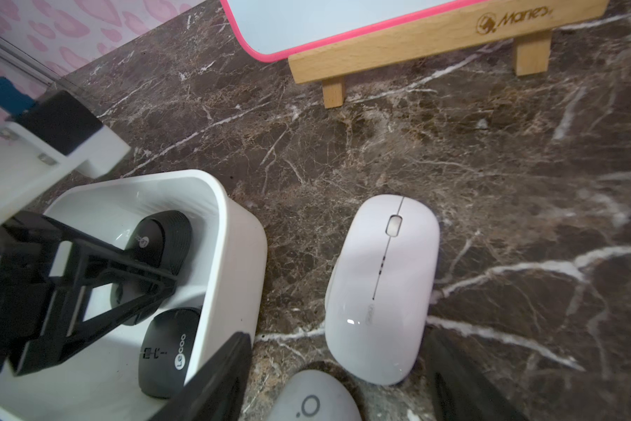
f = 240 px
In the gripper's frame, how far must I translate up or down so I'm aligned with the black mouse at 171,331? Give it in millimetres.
74 mm down
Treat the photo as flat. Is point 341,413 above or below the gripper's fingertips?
Below
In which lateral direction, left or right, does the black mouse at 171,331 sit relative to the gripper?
Left
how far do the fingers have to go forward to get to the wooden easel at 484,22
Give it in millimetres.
111 mm
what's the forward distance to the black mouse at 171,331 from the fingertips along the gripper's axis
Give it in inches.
2.5 in
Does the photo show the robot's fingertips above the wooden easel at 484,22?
No
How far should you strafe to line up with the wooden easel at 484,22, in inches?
3.5 in right
